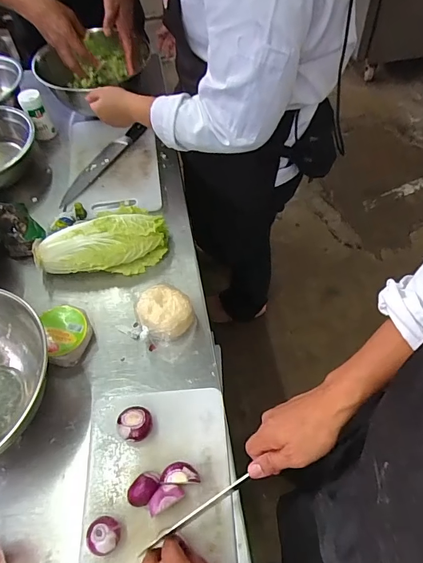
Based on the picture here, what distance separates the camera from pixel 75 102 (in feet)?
3.196

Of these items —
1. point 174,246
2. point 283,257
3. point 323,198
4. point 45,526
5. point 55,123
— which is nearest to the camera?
point 45,526

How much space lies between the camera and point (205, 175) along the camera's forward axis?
890mm

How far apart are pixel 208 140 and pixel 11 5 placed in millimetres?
685

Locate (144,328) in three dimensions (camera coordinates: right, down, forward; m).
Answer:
(-0.107, 0.076, 0.653)

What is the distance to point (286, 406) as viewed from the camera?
48.3 cm

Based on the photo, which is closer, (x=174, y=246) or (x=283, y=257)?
(x=174, y=246)

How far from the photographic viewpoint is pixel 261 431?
483mm

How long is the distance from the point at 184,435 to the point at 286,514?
0.677 feet

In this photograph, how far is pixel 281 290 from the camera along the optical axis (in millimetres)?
1629

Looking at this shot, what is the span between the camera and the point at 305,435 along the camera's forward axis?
17.59 inches

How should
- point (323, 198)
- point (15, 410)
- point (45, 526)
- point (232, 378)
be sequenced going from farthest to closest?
point (323, 198) → point (232, 378) → point (15, 410) → point (45, 526)

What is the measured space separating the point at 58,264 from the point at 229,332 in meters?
0.937

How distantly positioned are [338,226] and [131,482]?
153.2cm

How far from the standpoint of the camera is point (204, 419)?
1.980ft

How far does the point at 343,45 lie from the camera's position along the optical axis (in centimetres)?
70.0

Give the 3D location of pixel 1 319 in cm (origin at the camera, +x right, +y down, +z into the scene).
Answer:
(-33.6, 6.1, 64.7)

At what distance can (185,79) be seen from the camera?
0.782 m

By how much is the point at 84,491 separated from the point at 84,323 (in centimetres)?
25.3

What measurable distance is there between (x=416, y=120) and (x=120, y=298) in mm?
2276

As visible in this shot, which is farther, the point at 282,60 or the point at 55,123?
the point at 55,123

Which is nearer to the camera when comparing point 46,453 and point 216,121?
point 46,453

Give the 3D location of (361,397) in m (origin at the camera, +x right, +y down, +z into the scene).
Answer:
(0.157, 0.121, 0.424)
